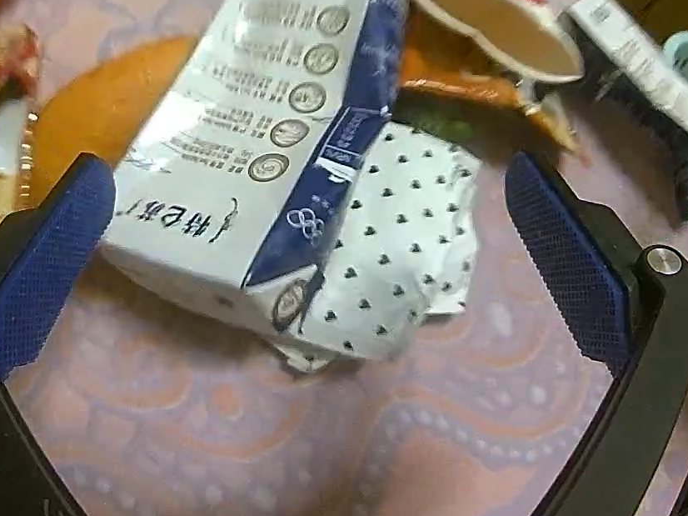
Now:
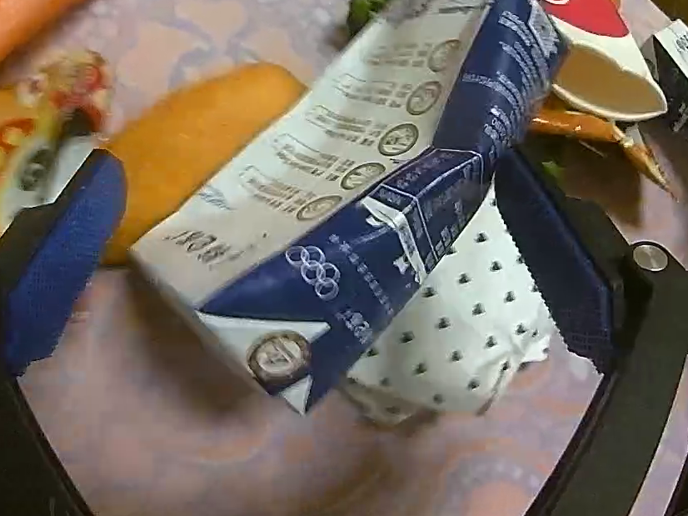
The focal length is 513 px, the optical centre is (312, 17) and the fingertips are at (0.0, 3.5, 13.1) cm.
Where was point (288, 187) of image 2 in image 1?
[217, 145]
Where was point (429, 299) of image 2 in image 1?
[337, 251]
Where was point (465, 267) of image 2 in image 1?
[370, 220]
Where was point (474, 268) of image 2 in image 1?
[379, 220]
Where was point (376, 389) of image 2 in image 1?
[292, 338]
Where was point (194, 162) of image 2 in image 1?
[118, 126]
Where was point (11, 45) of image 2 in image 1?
out of view
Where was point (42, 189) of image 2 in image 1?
out of view
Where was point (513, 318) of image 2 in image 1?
[420, 268]
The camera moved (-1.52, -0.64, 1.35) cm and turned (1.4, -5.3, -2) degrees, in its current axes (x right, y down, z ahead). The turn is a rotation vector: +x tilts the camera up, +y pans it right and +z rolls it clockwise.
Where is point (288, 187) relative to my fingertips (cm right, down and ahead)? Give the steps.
Match in image 1: (217, 145)
Lens distortion: too large to triangulate
Depth ≈ 12.9 cm
Right of the camera = (x - centre x) × depth / focal length = (288 - 312) × 12.9 / 513 = -0.6 cm
Down from the camera = (y - centre y) × depth / focal length = (187 - 17) × 12.9 / 513 = 4.3 cm
From the fingertips = (right, down, depth) - fingertips = (-0.6, 4.3, 12.9) - (0.0, 3.5, 13.1) = (-0.6, 0.8, -0.2) cm
Between the fingers? yes
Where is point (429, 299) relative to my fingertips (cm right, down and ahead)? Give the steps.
Match in image 1: (337, 251)
Lens distortion: too large to triangulate
Depth ≈ 12.9 cm
Right of the camera ≈ 3.4 cm
Down from the camera ≈ 8.1 cm
From the fingertips = (right, down, depth) - fingertips = (3.4, 8.1, 12.9) - (0.0, 3.5, 13.1) = (3.4, 4.6, -0.2) cm
Between the fingers? no
